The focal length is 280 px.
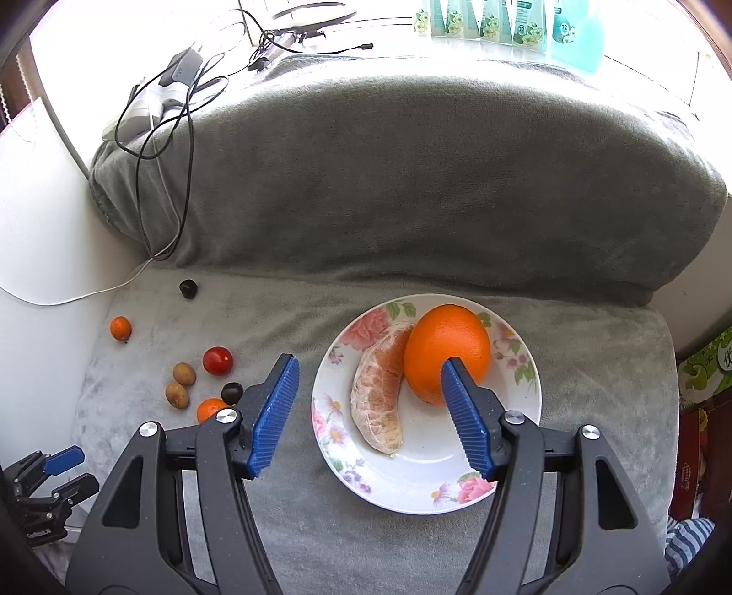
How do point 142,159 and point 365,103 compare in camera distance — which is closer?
point 365,103

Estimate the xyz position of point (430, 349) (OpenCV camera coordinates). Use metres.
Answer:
(0.043, 0.042, 0.185)

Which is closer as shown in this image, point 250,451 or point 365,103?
point 250,451

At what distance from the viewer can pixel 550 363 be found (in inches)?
8.47

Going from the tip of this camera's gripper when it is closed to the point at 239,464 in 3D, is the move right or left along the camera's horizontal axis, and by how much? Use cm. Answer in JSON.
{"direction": "left", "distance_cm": 3.5}

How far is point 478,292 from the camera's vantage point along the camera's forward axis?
275 millimetres

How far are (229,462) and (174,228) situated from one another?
40.0cm

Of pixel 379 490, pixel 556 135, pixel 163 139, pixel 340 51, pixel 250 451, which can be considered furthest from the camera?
pixel 340 51

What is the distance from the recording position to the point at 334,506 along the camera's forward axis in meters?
0.18

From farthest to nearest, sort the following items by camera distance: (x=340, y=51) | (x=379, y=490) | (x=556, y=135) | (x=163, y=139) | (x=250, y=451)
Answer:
(x=340, y=51) > (x=163, y=139) > (x=379, y=490) > (x=556, y=135) > (x=250, y=451)

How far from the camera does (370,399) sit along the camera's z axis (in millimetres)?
197

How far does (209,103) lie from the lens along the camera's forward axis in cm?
20.6

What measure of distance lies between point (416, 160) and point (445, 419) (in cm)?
20.5

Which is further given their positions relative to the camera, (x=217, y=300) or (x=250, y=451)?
(x=217, y=300)

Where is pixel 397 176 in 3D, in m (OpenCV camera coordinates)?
(0.023, -0.087, 0.209)

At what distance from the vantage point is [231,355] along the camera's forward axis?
0.26m

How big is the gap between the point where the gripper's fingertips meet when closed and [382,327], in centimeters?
11.4

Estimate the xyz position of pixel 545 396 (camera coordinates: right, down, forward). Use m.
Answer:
(0.159, 0.096, 0.201)

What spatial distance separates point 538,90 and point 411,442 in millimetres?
279

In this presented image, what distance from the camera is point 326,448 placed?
184mm

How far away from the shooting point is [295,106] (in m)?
0.17

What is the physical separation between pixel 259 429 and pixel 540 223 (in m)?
0.24

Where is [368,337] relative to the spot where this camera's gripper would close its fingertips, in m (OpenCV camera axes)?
(0.000, 0.006, 0.110)

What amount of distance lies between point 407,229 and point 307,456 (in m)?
0.22

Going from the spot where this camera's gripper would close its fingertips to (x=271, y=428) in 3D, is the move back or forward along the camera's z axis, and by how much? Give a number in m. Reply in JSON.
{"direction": "back", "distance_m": 0.049}

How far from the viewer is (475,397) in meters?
0.09

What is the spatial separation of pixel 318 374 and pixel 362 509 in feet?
0.40
